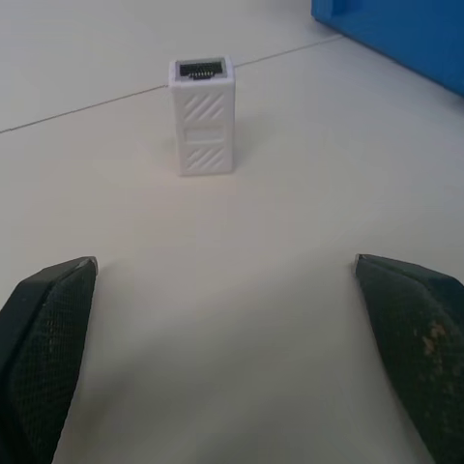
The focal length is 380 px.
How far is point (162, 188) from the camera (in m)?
0.14
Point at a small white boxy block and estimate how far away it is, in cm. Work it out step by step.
Location: (201, 84)
Endpoints: (200, 59), (208, 174)
Size in pixels = √((208 − 200)² + (174 − 59)²) = 115 px
True size ≈ 3.8 cm
Distance from the camera = focal length × true size / size in pixels = 380 × 3.8 / 115 = 12.6 cm
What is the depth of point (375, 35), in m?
0.18
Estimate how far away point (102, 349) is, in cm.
9.4
